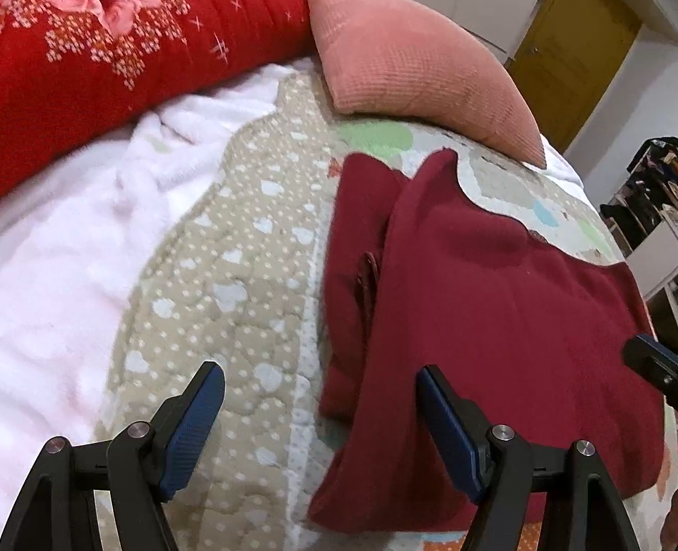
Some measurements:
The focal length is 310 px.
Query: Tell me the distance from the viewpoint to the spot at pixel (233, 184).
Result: 20.8 cm
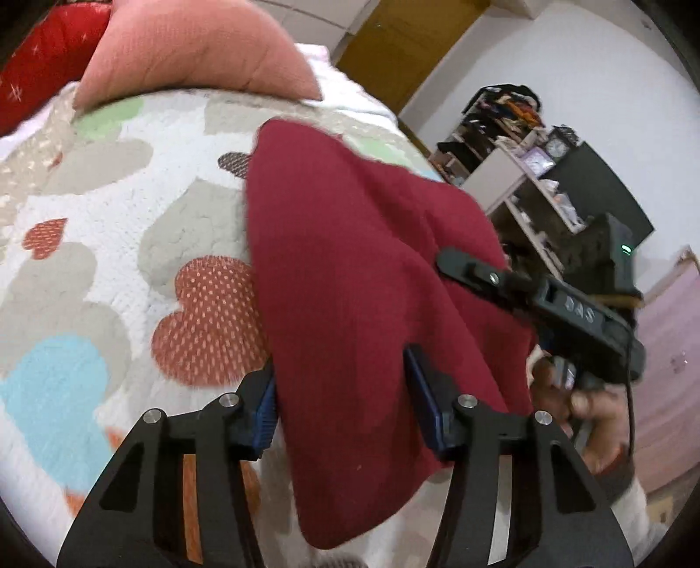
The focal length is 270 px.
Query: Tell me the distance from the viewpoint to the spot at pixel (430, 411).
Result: 7.8 cm
